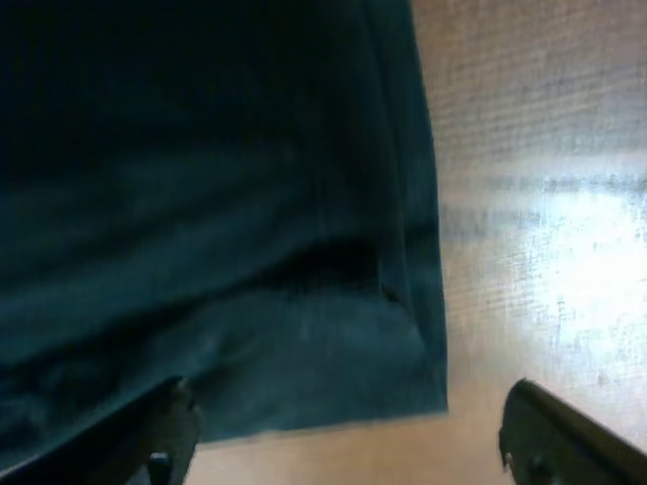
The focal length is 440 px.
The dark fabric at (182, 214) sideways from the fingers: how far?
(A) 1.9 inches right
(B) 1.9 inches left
B
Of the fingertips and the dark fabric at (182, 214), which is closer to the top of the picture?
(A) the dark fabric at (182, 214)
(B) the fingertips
A
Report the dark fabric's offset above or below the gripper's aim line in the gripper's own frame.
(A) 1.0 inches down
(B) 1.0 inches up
B
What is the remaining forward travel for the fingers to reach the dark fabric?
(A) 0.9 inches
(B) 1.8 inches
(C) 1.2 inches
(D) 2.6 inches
B
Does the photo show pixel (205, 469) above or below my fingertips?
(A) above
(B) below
B
